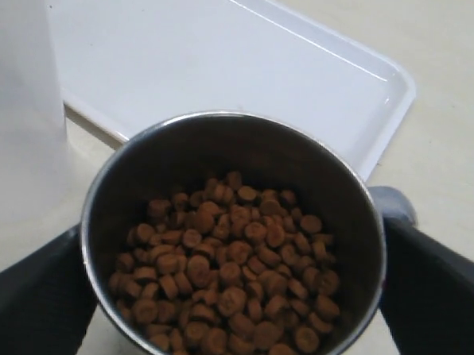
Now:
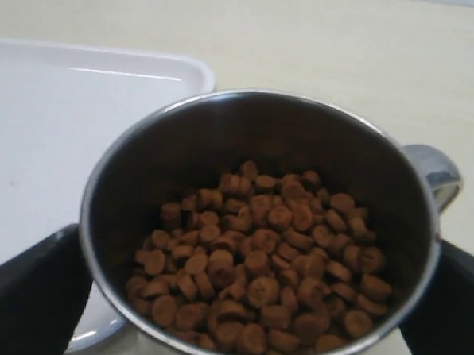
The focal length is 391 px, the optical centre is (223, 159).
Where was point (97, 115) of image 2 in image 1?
[304, 47]
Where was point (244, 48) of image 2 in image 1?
[409, 24]
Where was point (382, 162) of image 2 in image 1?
moved
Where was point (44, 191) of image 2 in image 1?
[280, 93]
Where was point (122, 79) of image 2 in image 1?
[317, 22]
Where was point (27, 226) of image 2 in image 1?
[275, 114]
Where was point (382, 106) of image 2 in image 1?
out of view
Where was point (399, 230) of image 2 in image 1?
on the gripper
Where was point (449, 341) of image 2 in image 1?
on the gripper
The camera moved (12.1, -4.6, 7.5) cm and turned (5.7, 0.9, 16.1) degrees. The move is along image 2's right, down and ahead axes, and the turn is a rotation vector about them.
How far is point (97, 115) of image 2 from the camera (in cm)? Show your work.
In image 1: (304, 47)
Lens distortion: small
With the camera's turn undone = (304, 47) rotated by (-5.7, -0.9, -16.1) degrees = (268, 71)
Shift in x = 268 − 97 = 171 px
Pixels from centre = 268 − 223 = 45 px
Depth = (focal length × move right − pixels from centre × move ahead) ÷ shift = (391 × 12.1 − 45 × 7.5) ÷ 171 = (4731.1 − 337.5) ÷ 171 = 4393.6 ÷ 171 = 25.7 cm
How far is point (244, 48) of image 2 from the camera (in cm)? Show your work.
In image 1: (409, 24)
Lens distortion: small
With the camera's turn undone = (409, 24) rotated by (-5.7, -0.9, -16.1) degrees = (358, 23)
Shift in x = 358 − 244 = 114 px
Pixels from centre = 358 − 223 = 135 px
Depth = (focal length × move right − pixels from centre × move ahead) ÷ shift = (391 × 12.1 − 135 × 7.5) ÷ 114 = (4731.1 − 1012.5) ÷ 114 = 3718.6 ÷ 114 = 32.6 cm
